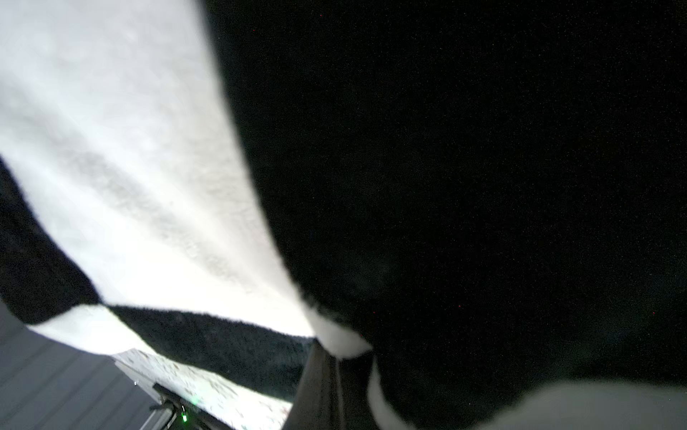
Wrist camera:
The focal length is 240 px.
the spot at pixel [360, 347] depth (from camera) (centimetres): 8.4
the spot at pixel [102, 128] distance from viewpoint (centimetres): 6.1
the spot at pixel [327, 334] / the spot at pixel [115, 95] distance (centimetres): 8.8
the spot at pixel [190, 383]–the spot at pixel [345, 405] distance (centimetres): 32.3
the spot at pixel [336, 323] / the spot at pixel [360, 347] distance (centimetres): 1.2
